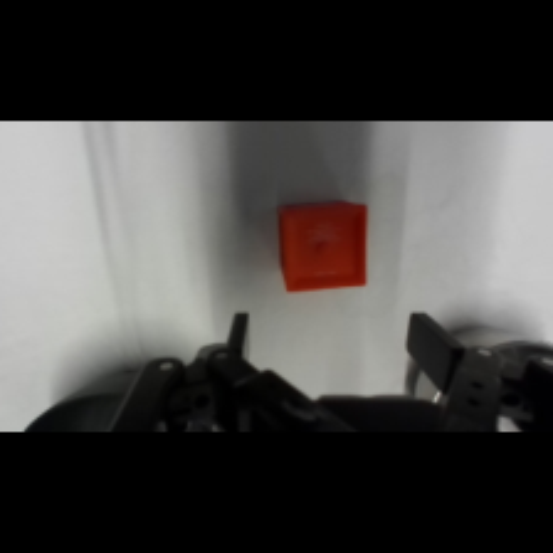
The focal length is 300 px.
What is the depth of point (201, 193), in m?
0.234
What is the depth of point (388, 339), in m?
0.276
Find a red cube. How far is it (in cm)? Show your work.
Pixel: (324, 245)
Opposite edges: (282, 246), (366, 246)
Span in pixels = 366 − 282 = 84 px
True span ≈ 5.6 cm
Depth = focal length × true span ÷ span in pixels = 300 × 5.6 ÷ 84 = 20.0 cm
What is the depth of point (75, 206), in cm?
23.3
